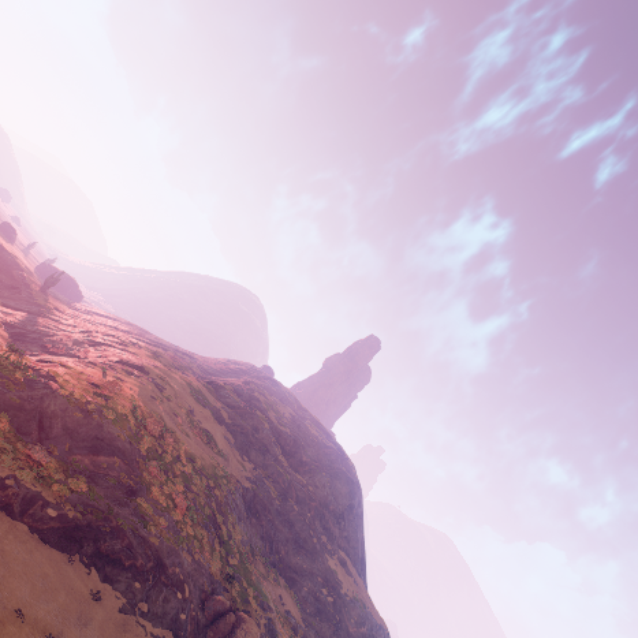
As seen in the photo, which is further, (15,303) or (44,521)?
(15,303)

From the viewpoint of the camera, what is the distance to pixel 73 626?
15.7 metres

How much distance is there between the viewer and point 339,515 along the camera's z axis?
5736 centimetres

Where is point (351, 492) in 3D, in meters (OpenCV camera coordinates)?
(4.64, 25.97, 62.77)

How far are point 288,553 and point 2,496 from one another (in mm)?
32377

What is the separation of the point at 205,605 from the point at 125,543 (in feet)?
23.2

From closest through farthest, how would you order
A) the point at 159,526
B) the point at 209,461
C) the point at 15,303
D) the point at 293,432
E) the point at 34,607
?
1. the point at 34,607
2. the point at 159,526
3. the point at 209,461
4. the point at 15,303
5. the point at 293,432

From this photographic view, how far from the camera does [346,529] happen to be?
5761cm

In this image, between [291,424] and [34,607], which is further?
[291,424]

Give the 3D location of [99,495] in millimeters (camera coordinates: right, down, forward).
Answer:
(-12145, 9729, 22281)

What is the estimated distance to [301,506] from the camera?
5080 centimetres

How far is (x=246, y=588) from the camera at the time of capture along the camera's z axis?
3026cm

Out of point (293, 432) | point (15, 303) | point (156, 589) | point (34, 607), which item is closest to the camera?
point (34, 607)

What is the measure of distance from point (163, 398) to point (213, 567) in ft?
53.4

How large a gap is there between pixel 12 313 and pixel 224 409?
26.1 metres

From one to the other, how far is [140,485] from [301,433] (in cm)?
4096

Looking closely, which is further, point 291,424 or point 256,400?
point 291,424

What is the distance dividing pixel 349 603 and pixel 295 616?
34.6 feet

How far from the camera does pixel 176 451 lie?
3235cm

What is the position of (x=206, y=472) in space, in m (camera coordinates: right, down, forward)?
(-9.49, 12.92, 34.80)

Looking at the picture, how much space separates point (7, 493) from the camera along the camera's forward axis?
58.3 ft

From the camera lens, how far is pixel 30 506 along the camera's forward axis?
60.2ft

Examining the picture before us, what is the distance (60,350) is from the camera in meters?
42.1
